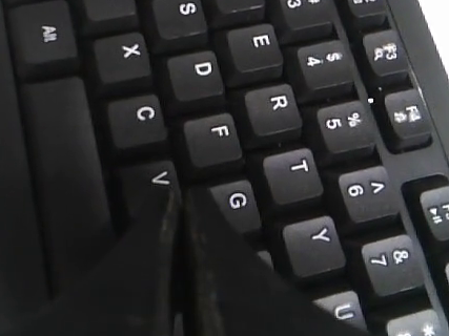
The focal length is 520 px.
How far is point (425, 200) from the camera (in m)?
0.14
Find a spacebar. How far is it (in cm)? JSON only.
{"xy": [73, 203], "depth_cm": 13.3}
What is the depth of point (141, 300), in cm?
6.9
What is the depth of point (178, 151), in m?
0.14
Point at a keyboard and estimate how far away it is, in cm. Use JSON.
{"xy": [161, 37], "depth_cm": 14.7}
